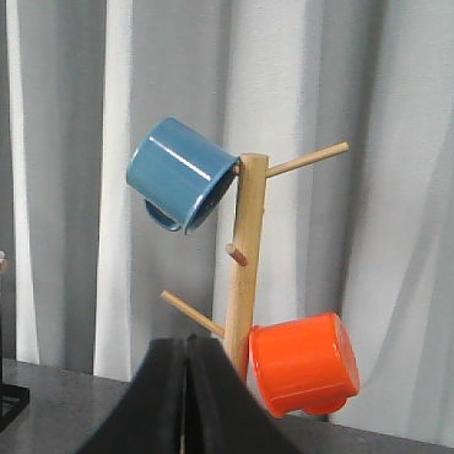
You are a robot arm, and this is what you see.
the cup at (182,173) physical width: 7.5 cm
